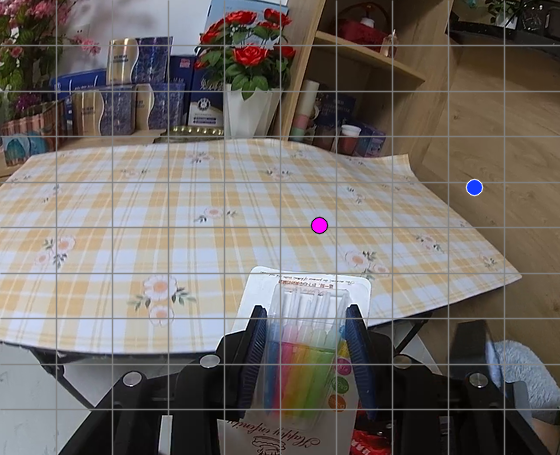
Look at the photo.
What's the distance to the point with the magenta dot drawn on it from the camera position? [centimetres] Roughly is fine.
approx. 43 cm
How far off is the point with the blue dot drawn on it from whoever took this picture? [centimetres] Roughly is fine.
approx. 65 cm
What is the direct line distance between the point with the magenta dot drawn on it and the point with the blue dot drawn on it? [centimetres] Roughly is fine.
approx. 59 cm
